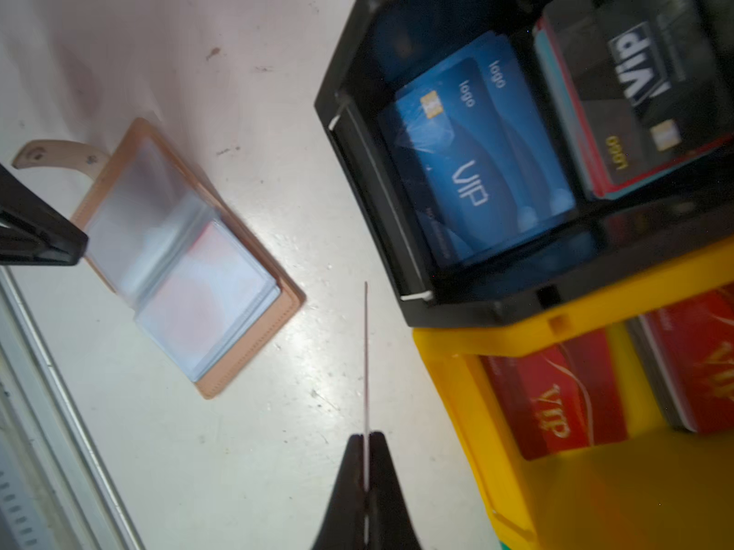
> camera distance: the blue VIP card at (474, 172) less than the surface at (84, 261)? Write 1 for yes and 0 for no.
1
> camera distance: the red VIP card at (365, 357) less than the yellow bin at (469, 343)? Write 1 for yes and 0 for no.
0
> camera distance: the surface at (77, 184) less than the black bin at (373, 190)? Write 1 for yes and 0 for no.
0
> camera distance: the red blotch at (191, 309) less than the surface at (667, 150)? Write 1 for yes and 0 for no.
0
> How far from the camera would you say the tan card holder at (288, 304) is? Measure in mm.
201mm.
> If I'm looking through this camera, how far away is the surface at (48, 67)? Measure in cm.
Maybe 21.8cm.
